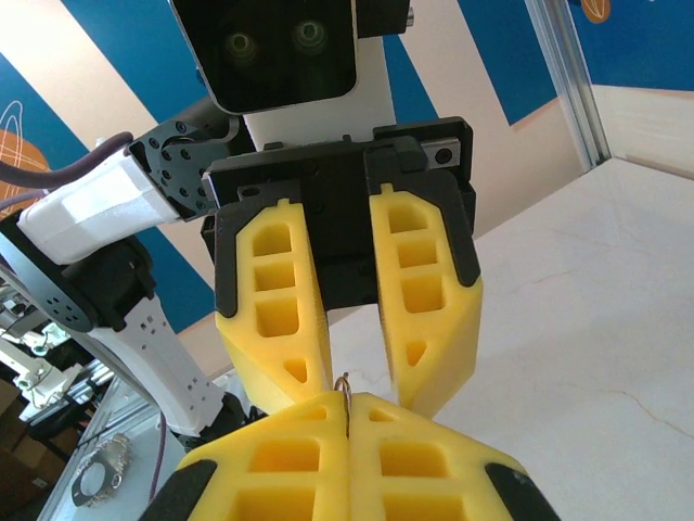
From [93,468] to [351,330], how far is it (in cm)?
60.9

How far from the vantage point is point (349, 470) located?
0.061m

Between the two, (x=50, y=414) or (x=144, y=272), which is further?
(x=50, y=414)

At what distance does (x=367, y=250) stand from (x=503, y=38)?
72.3 centimetres

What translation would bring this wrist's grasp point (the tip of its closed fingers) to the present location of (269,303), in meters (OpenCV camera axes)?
(-0.021, -0.023, 0.016)

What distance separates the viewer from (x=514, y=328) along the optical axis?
57.6cm

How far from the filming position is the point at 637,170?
27.46 inches

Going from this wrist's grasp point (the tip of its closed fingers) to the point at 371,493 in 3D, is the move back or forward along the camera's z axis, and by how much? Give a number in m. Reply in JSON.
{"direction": "back", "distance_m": 0.038}

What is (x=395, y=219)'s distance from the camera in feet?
0.412

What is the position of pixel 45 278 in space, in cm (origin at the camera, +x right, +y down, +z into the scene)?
(-26.5, 1.6, 37.2)

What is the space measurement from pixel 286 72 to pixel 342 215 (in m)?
0.050

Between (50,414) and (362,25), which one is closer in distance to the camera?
(362,25)

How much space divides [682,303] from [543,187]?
419 millimetres

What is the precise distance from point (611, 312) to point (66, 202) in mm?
579

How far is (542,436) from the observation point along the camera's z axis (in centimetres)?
44.1

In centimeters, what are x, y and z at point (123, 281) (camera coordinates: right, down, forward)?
(-22.2, 2.1, 42.5)

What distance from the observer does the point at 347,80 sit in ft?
0.418

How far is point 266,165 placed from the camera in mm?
139

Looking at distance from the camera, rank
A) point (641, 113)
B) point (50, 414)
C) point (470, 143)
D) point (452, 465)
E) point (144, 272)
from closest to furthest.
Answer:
point (452, 465), point (470, 143), point (144, 272), point (641, 113), point (50, 414)

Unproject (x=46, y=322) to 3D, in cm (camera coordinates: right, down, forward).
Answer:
(-84.0, 17.5, 118.7)

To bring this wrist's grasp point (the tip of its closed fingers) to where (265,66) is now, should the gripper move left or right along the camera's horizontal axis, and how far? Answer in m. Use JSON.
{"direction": "left", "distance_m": 0.024}

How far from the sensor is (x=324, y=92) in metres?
0.130

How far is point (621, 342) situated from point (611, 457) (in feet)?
0.457

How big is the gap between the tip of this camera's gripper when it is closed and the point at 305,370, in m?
0.015

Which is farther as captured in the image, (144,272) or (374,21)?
(144,272)

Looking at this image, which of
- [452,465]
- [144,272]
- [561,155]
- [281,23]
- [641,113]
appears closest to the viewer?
[452,465]

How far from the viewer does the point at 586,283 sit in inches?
22.41
